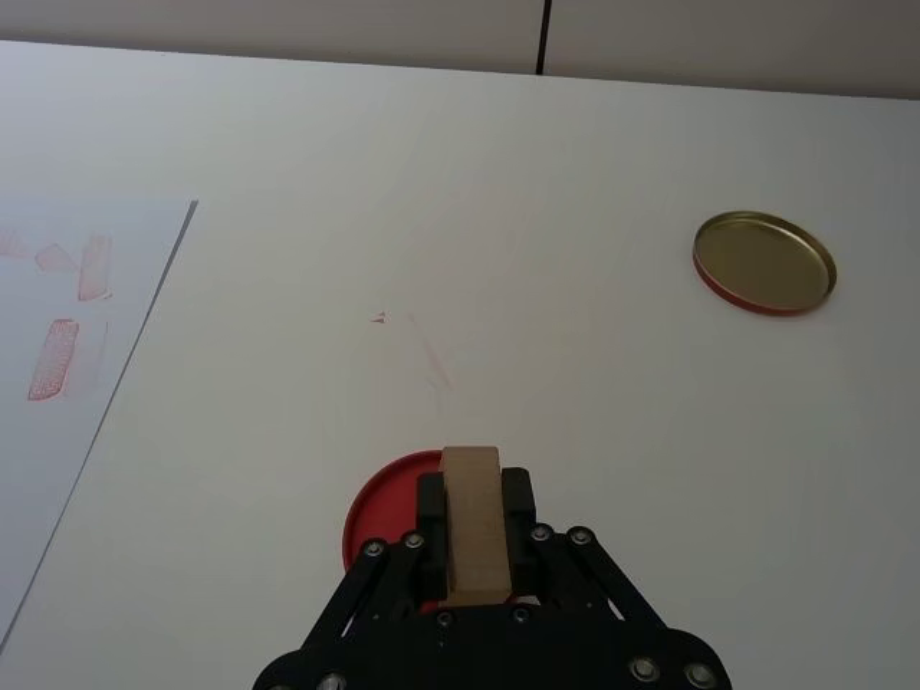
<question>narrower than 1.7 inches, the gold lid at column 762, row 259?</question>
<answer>Nope</answer>
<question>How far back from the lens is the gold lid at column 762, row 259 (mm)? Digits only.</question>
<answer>283</answer>
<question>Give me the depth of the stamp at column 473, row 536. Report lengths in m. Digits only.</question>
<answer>0.159</answer>
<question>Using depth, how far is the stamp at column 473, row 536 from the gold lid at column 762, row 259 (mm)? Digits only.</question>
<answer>217</answer>
